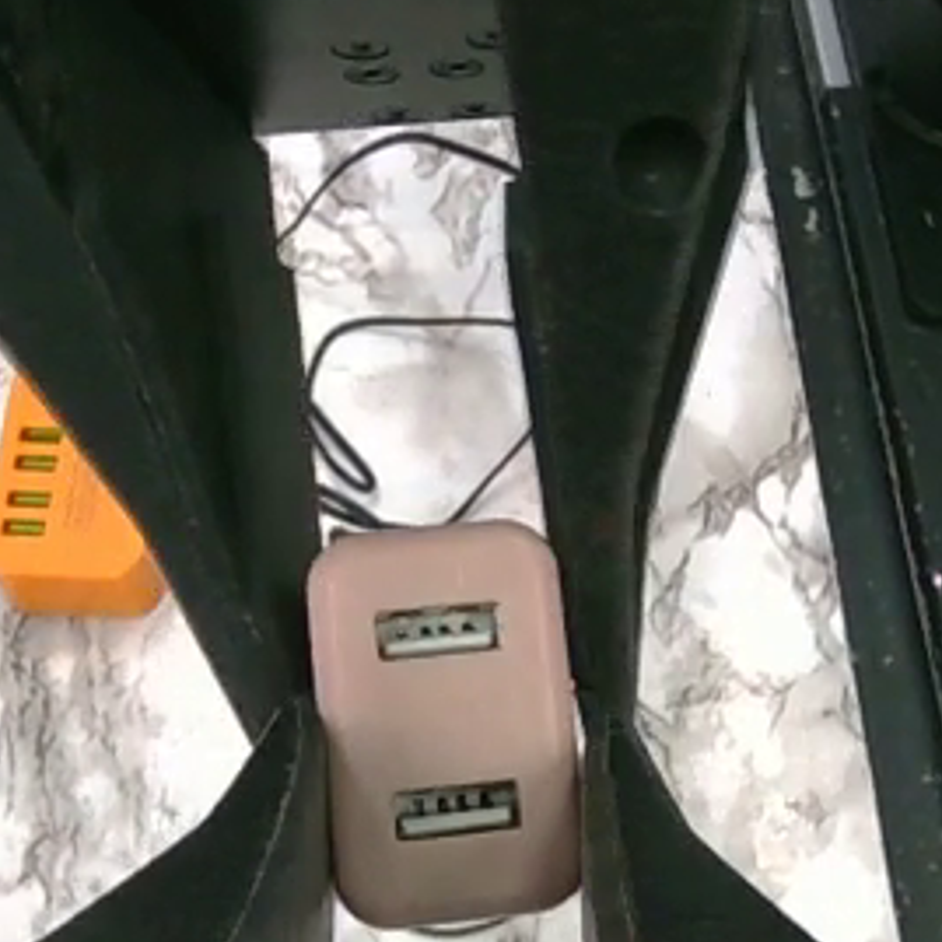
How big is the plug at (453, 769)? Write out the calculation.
Real size ≈ 4.0 cm
Edges: (428, 532), (470, 925)
Size in the image = √((470 − 428)² + (925 − 532)²) = 395 px
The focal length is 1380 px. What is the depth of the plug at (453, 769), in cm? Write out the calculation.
Depth = focal length × real size ÷ size in the image = 1380 × 4.0 ÷ 395 = 14.0 cm
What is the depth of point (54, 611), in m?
0.427
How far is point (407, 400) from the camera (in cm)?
46.8
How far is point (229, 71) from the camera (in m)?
0.148
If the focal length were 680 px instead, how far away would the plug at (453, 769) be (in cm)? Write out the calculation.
Depth = focal length × real size ÷ size in the image = 680 × 4.0 ÷ 395 = 6.9 cm
